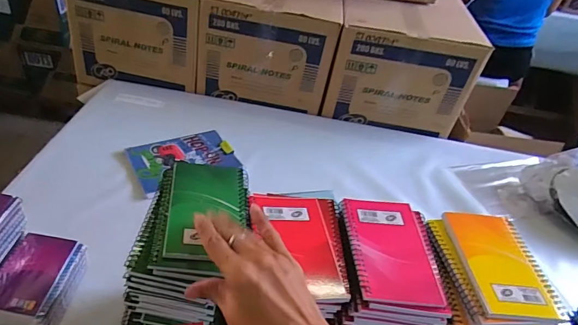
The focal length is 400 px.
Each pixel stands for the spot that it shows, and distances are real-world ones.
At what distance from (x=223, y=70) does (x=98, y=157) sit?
1.357ft

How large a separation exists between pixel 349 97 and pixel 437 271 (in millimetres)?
727

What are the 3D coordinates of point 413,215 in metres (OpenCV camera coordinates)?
(0.142, 0.061, 0.479)

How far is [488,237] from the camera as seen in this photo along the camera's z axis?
47.2 cm

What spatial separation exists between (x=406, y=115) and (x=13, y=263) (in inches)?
37.21

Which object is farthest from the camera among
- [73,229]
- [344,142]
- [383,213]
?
[344,142]

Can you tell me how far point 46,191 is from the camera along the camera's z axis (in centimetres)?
72.6

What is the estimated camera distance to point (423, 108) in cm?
109.4

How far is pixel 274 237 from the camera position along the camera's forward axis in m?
0.358

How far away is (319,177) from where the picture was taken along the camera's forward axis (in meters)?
0.931

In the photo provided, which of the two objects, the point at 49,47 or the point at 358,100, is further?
the point at 49,47

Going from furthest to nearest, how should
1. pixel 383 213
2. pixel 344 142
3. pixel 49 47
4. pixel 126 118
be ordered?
1. pixel 49 47
2. pixel 344 142
3. pixel 126 118
4. pixel 383 213

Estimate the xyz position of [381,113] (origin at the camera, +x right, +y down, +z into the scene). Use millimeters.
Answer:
(244, -130, 1114)

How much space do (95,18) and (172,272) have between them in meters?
0.903

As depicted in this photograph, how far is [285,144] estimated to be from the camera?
3.224 ft

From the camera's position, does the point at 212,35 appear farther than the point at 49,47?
No

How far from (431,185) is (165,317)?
0.727 meters

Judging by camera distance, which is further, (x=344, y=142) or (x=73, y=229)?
(x=344, y=142)

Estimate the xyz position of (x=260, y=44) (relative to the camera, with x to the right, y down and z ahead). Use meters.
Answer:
(-0.073, -0.293, 1.025)

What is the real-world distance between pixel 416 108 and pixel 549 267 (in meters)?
0.470

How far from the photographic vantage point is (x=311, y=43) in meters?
1.010

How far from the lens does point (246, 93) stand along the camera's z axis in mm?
1107

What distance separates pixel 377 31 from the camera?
0.983 m
